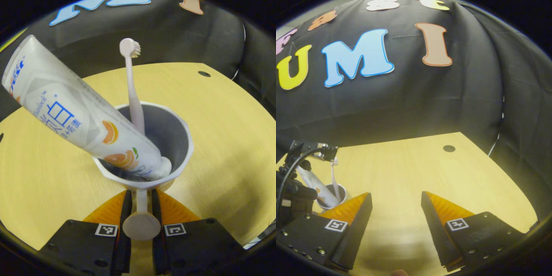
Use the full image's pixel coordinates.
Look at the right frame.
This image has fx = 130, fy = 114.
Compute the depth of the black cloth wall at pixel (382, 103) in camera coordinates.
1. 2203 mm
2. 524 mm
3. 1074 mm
2
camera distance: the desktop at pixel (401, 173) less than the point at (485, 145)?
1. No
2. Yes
2
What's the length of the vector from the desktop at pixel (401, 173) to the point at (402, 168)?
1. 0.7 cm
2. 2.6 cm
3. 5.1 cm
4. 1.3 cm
2
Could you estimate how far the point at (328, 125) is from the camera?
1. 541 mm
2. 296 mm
1
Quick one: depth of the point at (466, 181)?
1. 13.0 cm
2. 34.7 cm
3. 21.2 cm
2
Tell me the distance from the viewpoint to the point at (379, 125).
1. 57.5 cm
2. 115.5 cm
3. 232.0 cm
1
